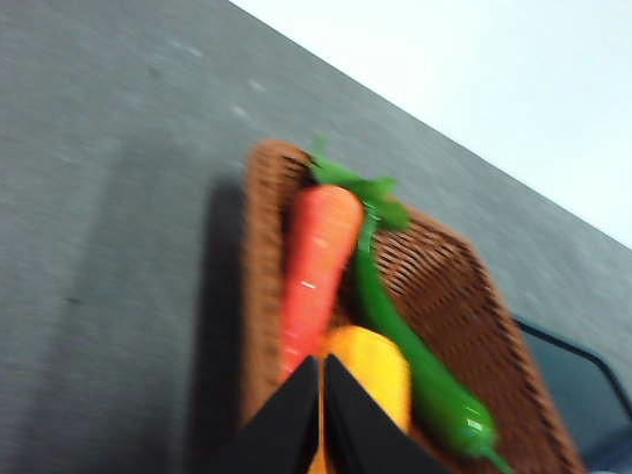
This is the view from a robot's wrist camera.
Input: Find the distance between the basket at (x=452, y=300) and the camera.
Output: 37.5 cm.
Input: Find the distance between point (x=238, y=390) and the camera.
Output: 26.2 cm.
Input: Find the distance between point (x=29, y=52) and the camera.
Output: 35.6 cm.
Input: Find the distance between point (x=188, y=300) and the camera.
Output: 28.5 cm.
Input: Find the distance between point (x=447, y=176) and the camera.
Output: 70.5 cm.
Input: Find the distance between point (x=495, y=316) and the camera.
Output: 34.8 cm.
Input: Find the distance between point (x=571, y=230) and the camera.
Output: 89.0 cm.
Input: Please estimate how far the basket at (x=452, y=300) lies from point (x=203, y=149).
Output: 21.4 cm.
